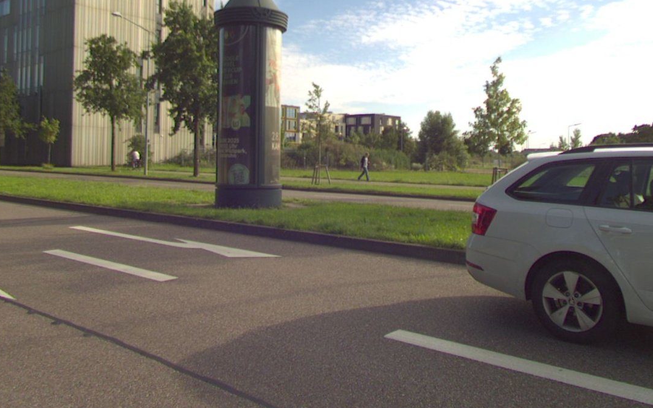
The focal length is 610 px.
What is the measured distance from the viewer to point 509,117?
23.6 meters

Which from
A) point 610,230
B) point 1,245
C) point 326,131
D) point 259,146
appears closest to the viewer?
point 610,230

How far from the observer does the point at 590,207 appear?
181 inches

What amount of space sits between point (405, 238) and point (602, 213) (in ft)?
14.0

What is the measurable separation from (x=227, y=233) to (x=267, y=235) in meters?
0.92

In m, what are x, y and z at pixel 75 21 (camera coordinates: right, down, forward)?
(-25.61, -17.99, 59.69)

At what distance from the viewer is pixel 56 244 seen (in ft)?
31.5

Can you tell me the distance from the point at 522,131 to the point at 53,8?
185ft

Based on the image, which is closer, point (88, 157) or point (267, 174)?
point (267, 174)

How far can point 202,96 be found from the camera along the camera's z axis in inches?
1354

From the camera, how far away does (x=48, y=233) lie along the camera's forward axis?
35.2 feet

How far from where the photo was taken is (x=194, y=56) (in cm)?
3391

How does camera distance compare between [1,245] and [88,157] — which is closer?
[1,245]

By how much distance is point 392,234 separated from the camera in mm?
9000

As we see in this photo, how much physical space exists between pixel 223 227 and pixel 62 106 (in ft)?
189

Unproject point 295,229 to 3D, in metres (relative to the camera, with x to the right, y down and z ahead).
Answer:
(-0.51, 0.38, 9.86)

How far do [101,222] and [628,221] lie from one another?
10.6 m

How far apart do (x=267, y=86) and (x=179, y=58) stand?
23.5 m

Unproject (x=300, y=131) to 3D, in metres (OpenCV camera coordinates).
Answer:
(-1.29, -3.44, 29.26)

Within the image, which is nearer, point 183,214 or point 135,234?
point 135,234

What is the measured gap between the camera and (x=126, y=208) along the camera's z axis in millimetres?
13193

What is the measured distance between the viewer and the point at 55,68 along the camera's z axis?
62.3 metres

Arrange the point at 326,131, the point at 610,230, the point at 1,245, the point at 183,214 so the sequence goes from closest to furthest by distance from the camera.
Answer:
the point at 610,230 < the point at 1,245 < the point at 183,214 < the point at 326,131
